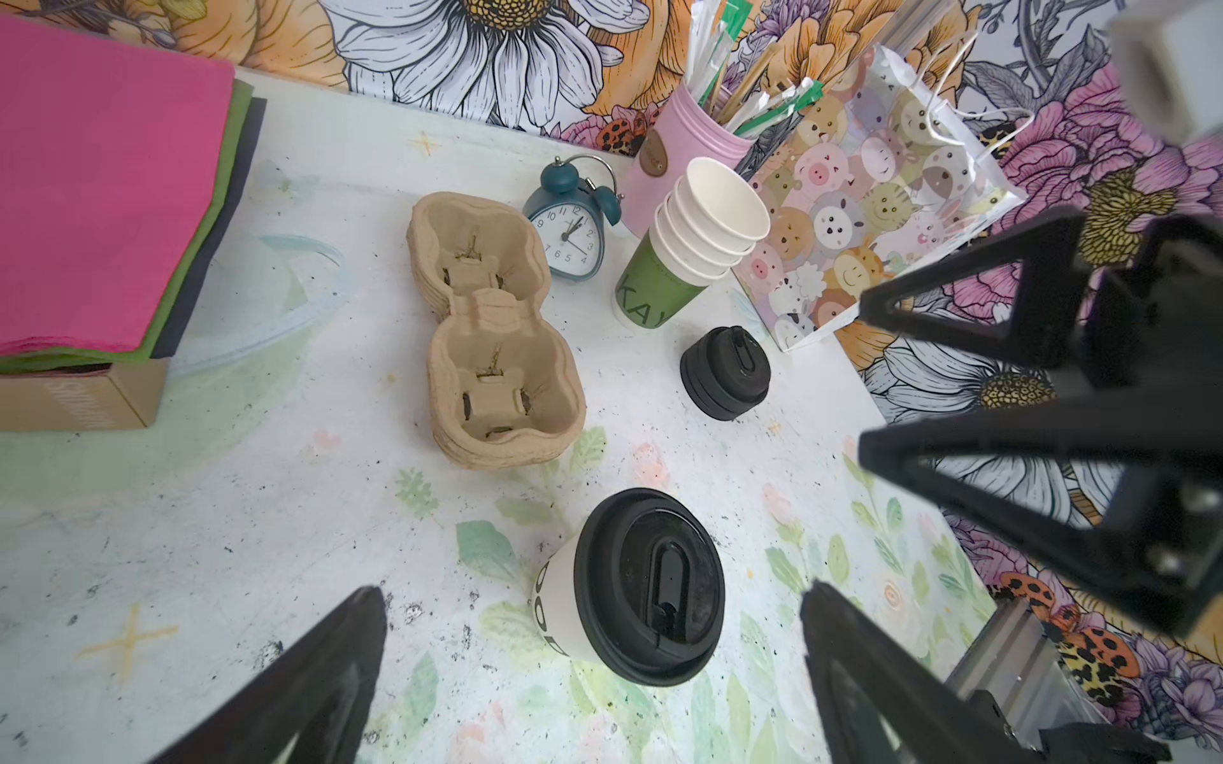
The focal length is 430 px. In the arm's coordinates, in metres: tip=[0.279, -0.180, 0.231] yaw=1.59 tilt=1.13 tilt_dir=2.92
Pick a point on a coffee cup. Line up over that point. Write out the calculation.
Coffee cup: pixel (630, 590)
Spot straight below the gripper: (427, 663)
Offset right in the image ≈ 0.068 m
Offset up in the image ≈ 0.024 m
Image right, in the arm's axes = (cos(yaw), sin(yaw)) = (cos(1.59), sin(1.59)) = (-0.019, 1.000)
Image up, in the arm's axes = (-sin(yaw), cos(yaw)) = (-1.000, -0.019)
Move = offset right * image right + offset up * image up = 0.068 * (-0.019, 1.000) + 0.024 * (-1.000, -0.019) = (-0.025, 0.068) m
Target = tip + move = (0.279, -0.180) + (-0.025, 0.068) = (0.254, -0.112) m
Distance to move = sqrt((-0.025)^2 + 0.068^2) = 0.072 m
Lined up before moving (within 0.02 m)? 0.072 >= 0.02, so no
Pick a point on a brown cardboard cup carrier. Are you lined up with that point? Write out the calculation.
Brown cardboard cup carrier: pixel (507, 402)
Spot straight below the gripper: (427, 663)
Offset right in the image ≈ 0.022 m
Offset up in the image ≈ 0.159 m
Image right, in the arm's axes = (cos(yaw), sin(yaw)) = (cos(1.59), sin(1.59)) = (-0.019, 1.000)
Image up, in the arm's axes = (-sin(yaw), cos(yaw)) = (-1.000, -0.019)
Move = offset right * image right + offset up * image up = 0.022 * (-0.019, 1.000) + 0.159 * (-1.000, -0.019) = (-0.159, 0.019) m
Target = tip + move = (0.279, -0.180) + (-0.159, 0.019) = (0.120, -0.161) m
Distance to move = sqrt((-0.159)^2 + 0.019^2) = 0.160 m
Lined up (within 0.02 m)? 0.160 >= 0.02, so no
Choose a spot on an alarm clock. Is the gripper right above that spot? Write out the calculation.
Alarm clock: pixel (567, 208)
Spot straight below the gripper: (427, 663)
Offset right in the image ≈ 0.044 m
Offset up in the image ≈ 0.332 m
Image right, in the arm's axes = (cos(yaw), sin(yaw)) = (cos(1.59), sin(1.59)) = (-0.019, 1.000)
Image up, in the arm's axes = (-sin(yaw), cos(yaw)) = (-1.000, -0.019)
Move = offset right * image right + offset up * image up = 0.044 * (-0.019, 1.000) + 0.332 * (-1.000, -0.019) = (-0.333, 0.038) m
Target = tip + move = (0.279, -0.180) + (-0.333, 0.038) = (-0.054, -0.142) m
Distance to move = sqrt((-0.333)^2 + 0.038^2) = 0.335 m
Lined up (within 0.02 m)? 0.335 >= 0.02, so no
